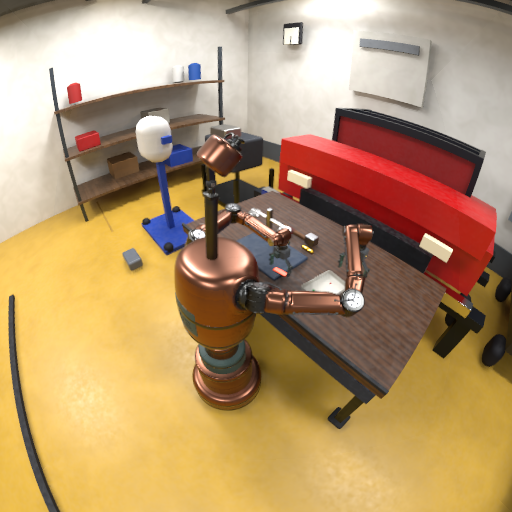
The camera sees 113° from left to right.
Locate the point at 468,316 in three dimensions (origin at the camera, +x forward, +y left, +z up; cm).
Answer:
(160.6, -176.2, -50.2)

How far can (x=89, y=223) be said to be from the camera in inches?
145.40

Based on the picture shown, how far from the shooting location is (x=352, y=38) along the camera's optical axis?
307.2 centimetres

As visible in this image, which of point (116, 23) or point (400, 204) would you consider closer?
point (400, 204)

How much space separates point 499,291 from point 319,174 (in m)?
2.925

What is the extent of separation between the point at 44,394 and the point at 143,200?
11.521 feet

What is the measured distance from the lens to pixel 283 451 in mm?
1454

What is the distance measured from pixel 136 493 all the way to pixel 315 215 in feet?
8.792

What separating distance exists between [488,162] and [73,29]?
6849mm

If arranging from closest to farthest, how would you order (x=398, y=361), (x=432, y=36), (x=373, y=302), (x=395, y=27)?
(x=398, y=361) < (x=373, y=302) < (x=432, y=36) < (x=395, y=27)

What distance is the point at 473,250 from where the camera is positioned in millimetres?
1481

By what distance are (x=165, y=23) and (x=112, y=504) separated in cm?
665.9

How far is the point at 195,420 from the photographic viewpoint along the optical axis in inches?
63.81

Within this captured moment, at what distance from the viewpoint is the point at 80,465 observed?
1169 millimetres

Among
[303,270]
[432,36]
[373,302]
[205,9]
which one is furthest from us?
[205,9]

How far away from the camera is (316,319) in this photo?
139.8 cm

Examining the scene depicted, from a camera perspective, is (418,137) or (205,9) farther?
(205,9)

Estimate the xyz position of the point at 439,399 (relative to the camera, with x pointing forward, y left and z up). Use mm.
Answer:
(1628, -1607, -1257)

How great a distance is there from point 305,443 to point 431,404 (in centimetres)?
115.6

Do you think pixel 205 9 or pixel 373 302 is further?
pixel 205 9

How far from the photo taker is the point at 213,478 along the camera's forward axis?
1282 mm

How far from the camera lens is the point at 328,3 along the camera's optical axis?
2.917 m

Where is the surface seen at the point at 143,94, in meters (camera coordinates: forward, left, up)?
(4.005, 2.168, 3.113)
